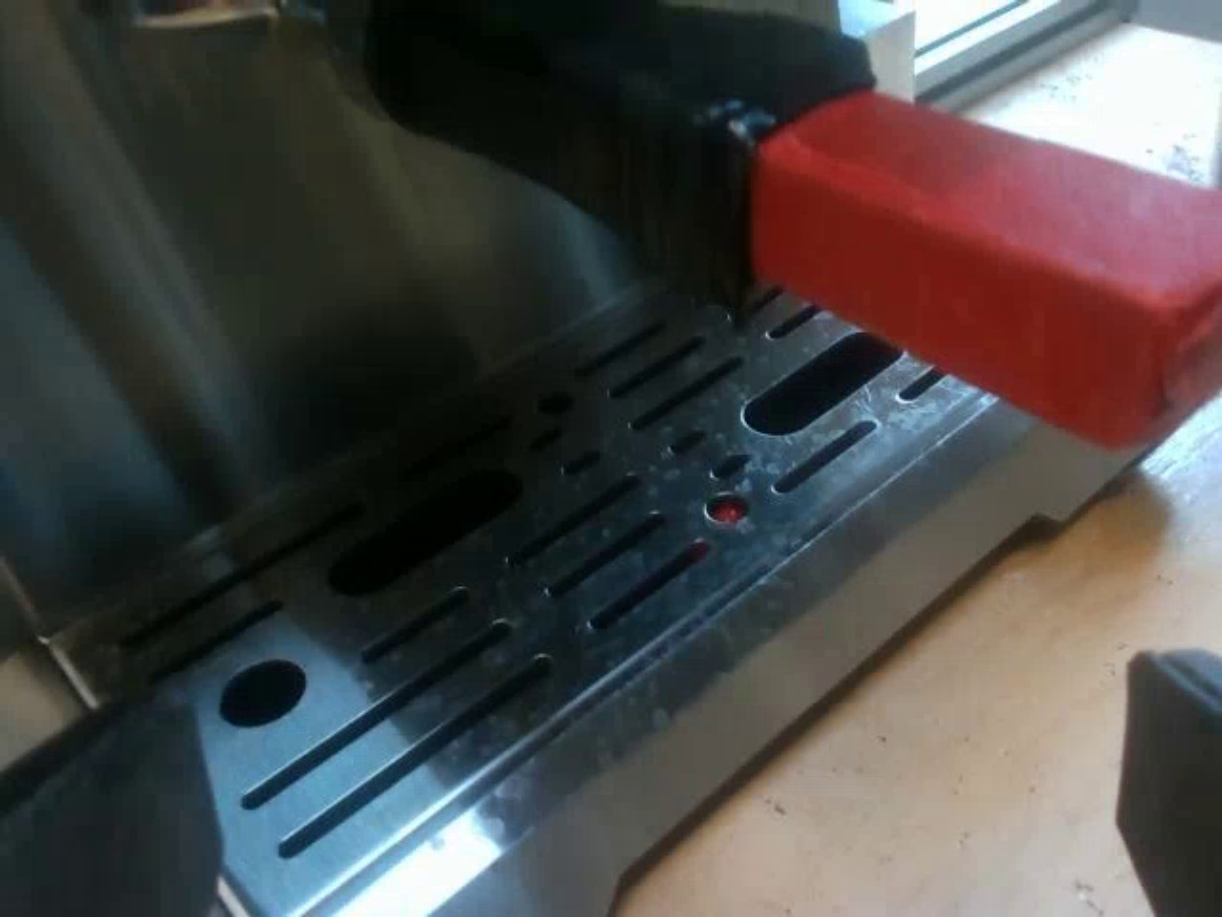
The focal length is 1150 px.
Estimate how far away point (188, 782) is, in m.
0.118
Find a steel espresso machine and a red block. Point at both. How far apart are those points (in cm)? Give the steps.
Steel espresso machine: at (440, 543), depth ≈ 28.9 cm
Red block: at (1051, 272), depth ≈ 9.8 cm
Difference across the image ≈ 8.8 cm
Depth difference = 28.9 - 9.8 = 19.1 cm
Straight-line distance = √(difference across the image² + depth difference²) = √(8.8² + 19.1²) = 21.0 cm
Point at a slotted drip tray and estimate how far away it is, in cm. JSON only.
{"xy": [440, 644], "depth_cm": 25.5}
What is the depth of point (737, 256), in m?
0.125
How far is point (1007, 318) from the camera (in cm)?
10.3
